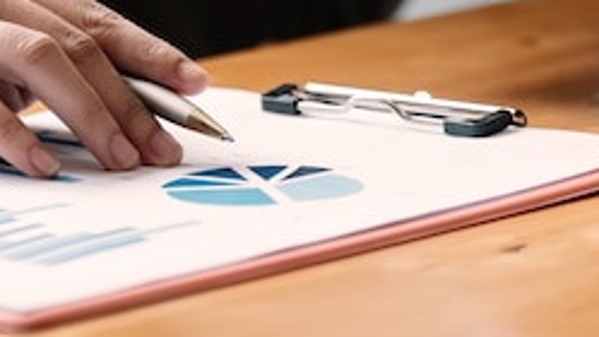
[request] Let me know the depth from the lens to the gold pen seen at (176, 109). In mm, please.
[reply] 1021
